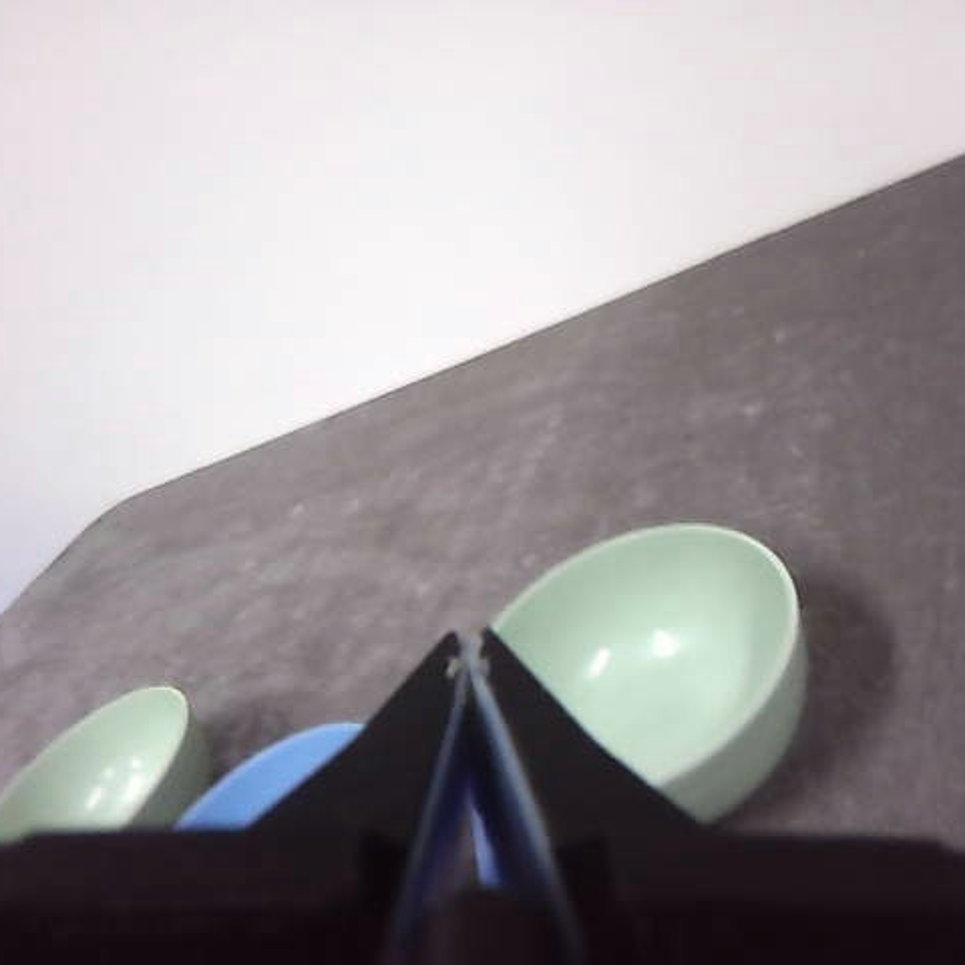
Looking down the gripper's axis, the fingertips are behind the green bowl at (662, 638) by 22.7 cm.
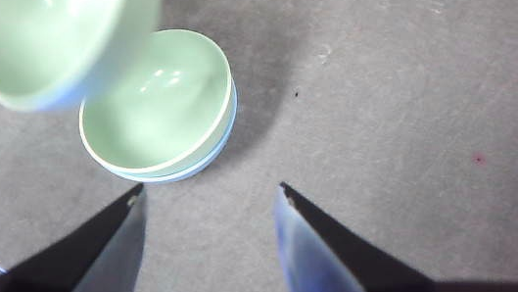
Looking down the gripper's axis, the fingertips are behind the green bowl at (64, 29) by 20.0 cm.
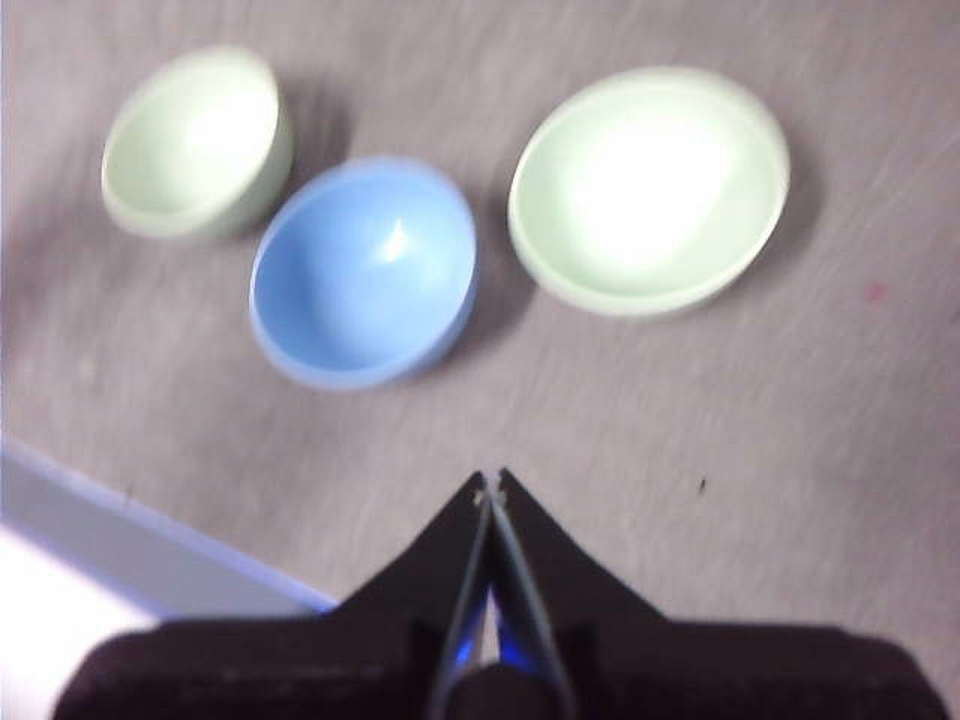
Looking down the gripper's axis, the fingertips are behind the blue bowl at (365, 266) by 31.3 cm.
